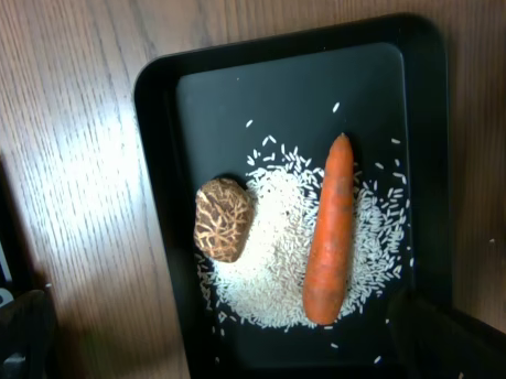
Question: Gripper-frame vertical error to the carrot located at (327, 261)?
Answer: 3.5 inches down.

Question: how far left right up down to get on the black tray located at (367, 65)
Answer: 3.8 inches to the right, 1.5 inches up.

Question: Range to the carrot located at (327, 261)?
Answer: 9.9 inches.

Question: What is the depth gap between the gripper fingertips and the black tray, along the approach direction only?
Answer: 7.0 inches.

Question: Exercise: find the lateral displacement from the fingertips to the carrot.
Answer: 2.9 inches to the right.

